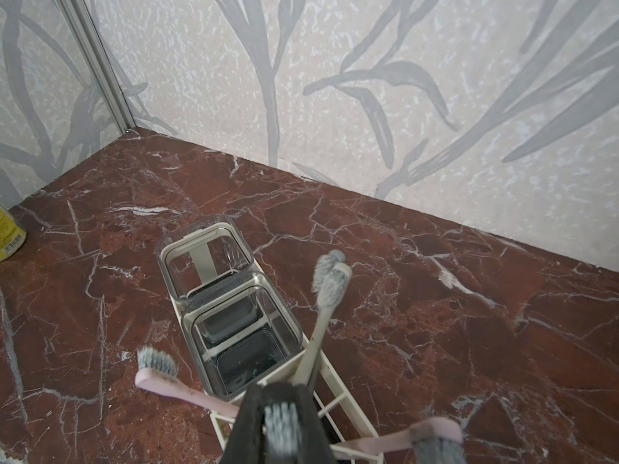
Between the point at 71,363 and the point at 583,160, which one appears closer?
the point at 71,363

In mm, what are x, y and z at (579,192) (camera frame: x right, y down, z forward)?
(320, -44, 380)

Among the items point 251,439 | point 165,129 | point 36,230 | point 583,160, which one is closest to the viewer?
point 251,439

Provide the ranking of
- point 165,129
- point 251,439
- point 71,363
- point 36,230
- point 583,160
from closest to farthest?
point 251,439, point 71,363, point 583,160, point 36,230, point 165,129

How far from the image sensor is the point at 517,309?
1.155 ft

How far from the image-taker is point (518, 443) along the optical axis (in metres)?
0.266

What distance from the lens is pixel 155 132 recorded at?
0.575m

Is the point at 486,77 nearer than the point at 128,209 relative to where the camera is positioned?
Yes

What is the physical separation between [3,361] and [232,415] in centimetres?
31.7

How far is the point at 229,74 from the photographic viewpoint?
454mm

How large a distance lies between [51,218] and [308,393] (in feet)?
1.751

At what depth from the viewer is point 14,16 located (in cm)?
40.1

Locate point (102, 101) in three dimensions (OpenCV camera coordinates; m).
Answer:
(-0.458, -0.269, 0.562)

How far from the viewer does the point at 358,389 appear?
11.11 inches

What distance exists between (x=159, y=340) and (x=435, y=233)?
387mm

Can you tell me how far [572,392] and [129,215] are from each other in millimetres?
580

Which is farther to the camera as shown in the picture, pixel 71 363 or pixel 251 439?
pixel 71 363

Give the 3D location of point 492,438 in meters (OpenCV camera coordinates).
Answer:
(0.161, 0.172, 0.267)

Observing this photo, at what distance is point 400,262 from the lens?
0.385 metres

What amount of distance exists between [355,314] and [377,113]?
10.21 inches

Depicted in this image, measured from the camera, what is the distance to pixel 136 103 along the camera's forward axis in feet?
1.891

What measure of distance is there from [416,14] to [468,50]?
0.223 ft

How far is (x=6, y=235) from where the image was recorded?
13.55 inches
